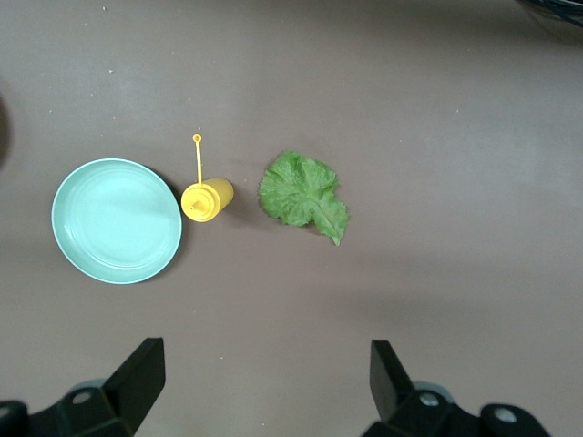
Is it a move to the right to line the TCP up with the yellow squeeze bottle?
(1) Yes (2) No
(2)

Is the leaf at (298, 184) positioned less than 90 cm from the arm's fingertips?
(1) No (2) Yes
(2)

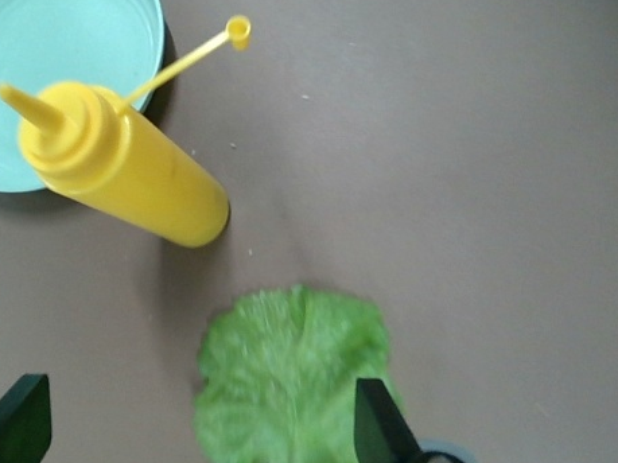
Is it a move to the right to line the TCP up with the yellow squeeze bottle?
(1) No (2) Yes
(1)

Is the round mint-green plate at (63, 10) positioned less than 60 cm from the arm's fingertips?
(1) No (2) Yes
(2)

